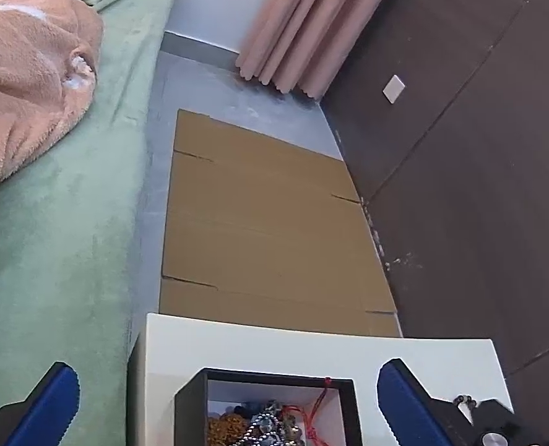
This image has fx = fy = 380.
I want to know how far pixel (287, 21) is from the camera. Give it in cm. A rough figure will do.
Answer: 138 cm
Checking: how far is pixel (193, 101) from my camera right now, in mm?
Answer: 1351 mm
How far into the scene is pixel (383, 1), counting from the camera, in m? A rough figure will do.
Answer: 1.45 m
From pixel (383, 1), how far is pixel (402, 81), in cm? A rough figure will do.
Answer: 49 cm
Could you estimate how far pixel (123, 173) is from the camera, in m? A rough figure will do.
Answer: 0.36 m
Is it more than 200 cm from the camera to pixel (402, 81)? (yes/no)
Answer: no
